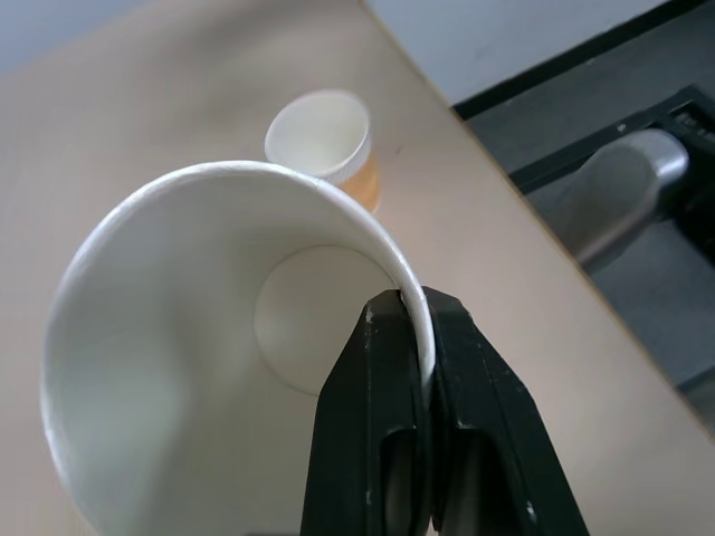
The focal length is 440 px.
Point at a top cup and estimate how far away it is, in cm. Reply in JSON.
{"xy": [318, 134], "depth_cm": 30.3}
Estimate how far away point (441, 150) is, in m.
0.358
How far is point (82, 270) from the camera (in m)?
0.078
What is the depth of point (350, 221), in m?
0.077
